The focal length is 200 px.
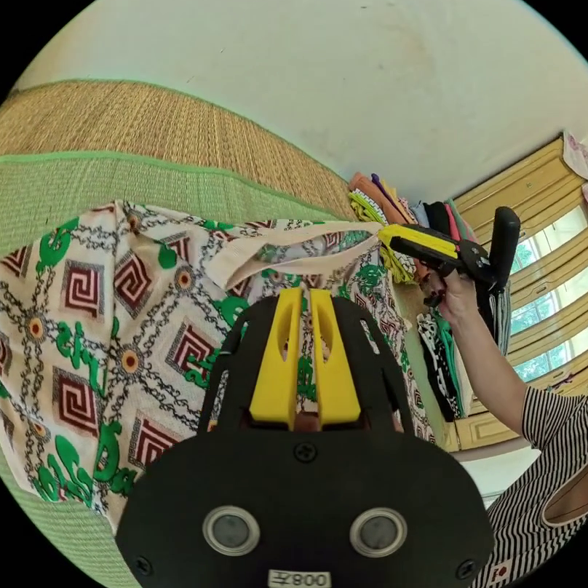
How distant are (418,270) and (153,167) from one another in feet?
2.29

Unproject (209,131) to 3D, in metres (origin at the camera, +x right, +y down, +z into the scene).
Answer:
(-0.170, -0.320, 0.312)

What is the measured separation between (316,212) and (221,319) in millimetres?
363

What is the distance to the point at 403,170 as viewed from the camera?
0.77 meters

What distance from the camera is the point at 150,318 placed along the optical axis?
0.16m

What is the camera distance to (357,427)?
5.9 cm

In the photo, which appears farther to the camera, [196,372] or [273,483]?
[196,372]

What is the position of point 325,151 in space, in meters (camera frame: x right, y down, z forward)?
(0.102, -0.489, 0.600)

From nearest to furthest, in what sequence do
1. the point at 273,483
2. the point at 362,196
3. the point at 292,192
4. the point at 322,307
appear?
the point at 273,483
the point at 322,307
the point at 292,192
the point at 362,196

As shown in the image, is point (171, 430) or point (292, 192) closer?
point (171, 430)

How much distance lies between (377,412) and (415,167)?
1097 millimetres

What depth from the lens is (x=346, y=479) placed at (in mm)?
39

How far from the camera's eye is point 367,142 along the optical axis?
59.6 cm

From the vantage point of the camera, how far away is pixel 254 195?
1.068 feet

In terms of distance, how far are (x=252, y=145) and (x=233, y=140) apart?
5.8cm

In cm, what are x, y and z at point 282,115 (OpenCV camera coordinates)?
(-3.8, -49.3, 44.2)

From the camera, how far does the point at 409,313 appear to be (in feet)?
2.09

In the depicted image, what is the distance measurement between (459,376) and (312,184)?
784mm

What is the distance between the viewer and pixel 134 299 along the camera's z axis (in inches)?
5.94

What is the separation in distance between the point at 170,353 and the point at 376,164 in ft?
3.00

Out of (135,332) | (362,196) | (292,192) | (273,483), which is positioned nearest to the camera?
(273,483)

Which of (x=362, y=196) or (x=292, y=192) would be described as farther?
(x=362, y=196)

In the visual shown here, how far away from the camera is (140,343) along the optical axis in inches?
5.69
